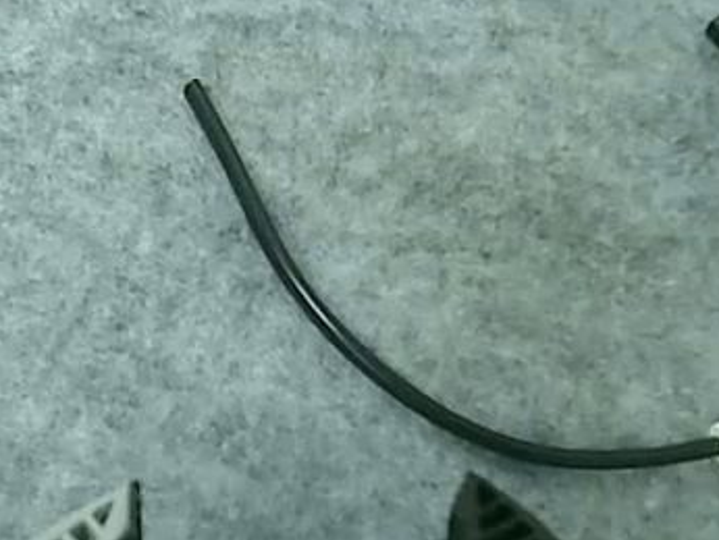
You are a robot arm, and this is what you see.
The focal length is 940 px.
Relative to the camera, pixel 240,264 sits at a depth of 8 inches.
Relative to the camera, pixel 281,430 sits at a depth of 7 inches.
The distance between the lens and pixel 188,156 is 8 inches.
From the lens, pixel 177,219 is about 7 inches away.
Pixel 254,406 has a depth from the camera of 7 inches.
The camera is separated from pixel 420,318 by 8 inches.
